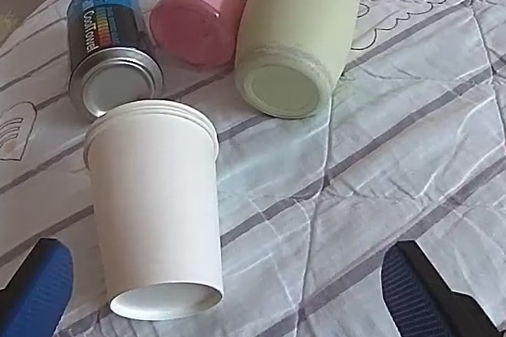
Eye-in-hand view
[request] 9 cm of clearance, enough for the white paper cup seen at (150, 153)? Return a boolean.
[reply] True
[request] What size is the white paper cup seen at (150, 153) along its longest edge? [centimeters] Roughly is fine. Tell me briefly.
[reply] About 11 cm.
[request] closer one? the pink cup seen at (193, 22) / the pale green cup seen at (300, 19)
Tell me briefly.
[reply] The pale green cup.
